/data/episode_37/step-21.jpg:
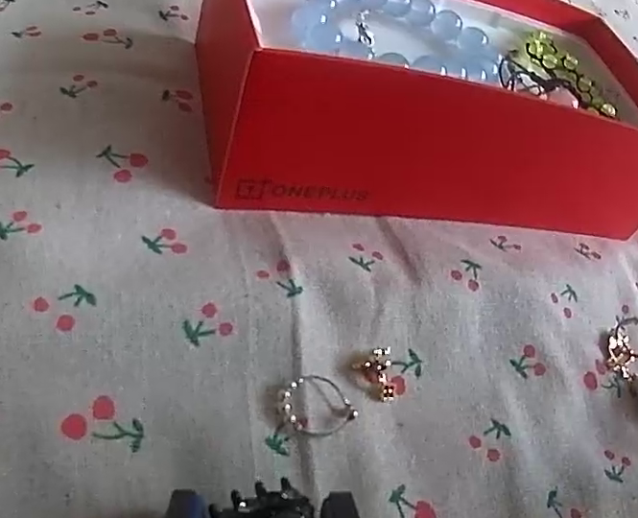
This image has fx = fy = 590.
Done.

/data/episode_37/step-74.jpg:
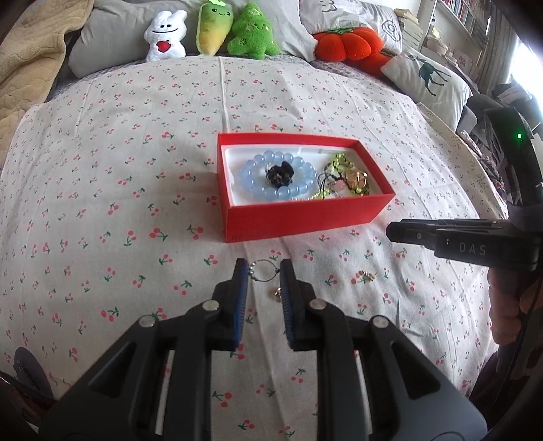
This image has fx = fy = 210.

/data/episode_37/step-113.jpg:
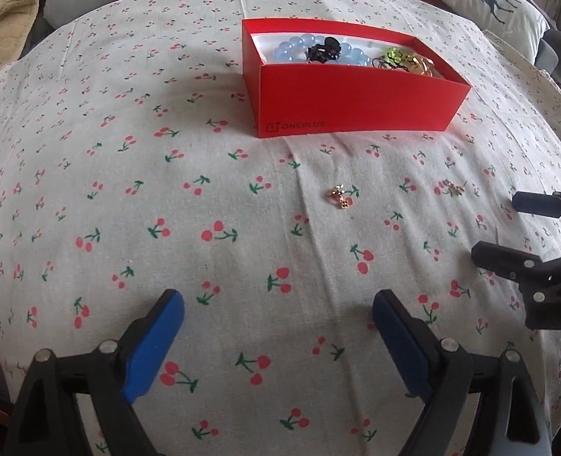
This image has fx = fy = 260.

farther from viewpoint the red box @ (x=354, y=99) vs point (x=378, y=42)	point (x=378, y=42)
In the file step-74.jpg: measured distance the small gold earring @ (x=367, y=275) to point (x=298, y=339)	160 mm
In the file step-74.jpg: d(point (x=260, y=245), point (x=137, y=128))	247 mm
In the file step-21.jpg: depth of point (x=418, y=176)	177 mm
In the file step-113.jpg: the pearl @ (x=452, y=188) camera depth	159 mm
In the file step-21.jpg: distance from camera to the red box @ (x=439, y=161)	172 mm
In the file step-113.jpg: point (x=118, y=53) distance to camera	215 mm
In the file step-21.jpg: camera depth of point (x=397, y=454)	138 mm
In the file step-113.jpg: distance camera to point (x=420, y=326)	78 mm
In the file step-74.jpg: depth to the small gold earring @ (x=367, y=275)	190 mm
